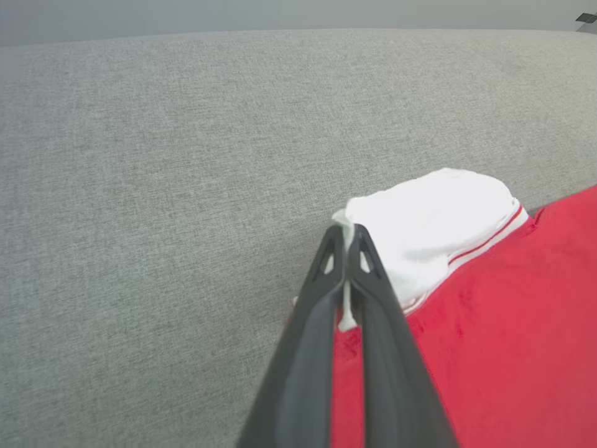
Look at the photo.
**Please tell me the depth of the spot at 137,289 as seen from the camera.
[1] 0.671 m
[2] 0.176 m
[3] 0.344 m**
[2] 0.176 m

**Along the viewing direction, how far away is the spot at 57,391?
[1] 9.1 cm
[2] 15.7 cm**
[2] 15.7 cm

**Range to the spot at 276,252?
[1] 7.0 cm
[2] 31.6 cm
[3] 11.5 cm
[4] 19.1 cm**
[4] 19.1 cm

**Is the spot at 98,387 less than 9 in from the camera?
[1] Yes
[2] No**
[1] Yes

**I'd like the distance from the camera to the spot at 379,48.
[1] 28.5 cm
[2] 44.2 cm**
[1] 28.5 cm

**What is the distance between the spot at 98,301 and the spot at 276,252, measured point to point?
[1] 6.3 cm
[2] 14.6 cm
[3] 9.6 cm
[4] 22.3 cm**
[3] 9.6 cm

